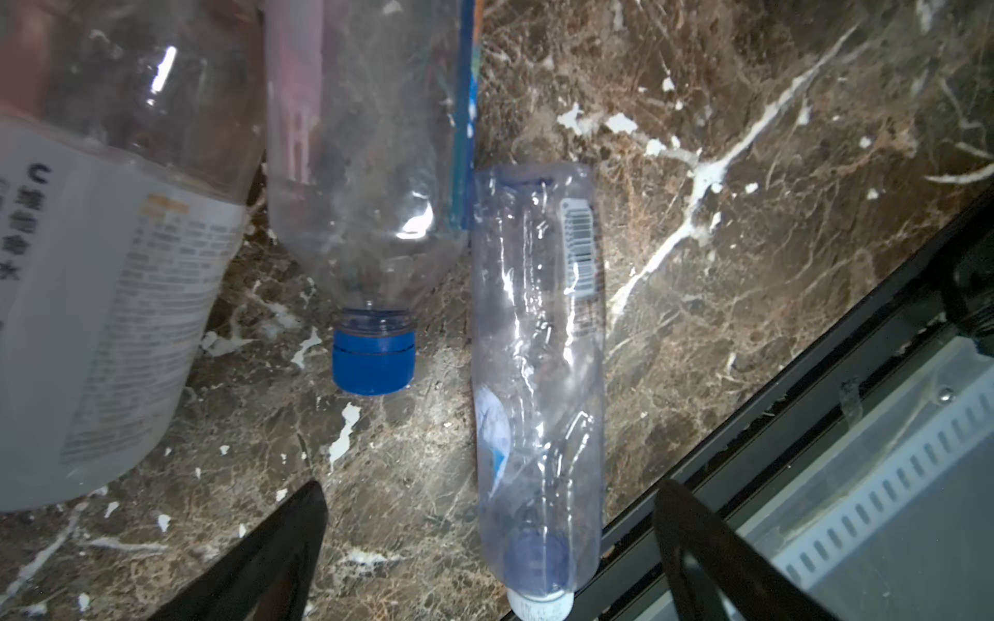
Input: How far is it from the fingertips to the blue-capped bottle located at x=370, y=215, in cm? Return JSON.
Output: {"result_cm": 8.1}
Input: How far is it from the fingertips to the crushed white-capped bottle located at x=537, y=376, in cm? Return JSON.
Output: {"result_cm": 4.4}
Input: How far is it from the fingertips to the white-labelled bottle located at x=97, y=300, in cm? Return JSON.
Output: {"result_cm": 11.7}
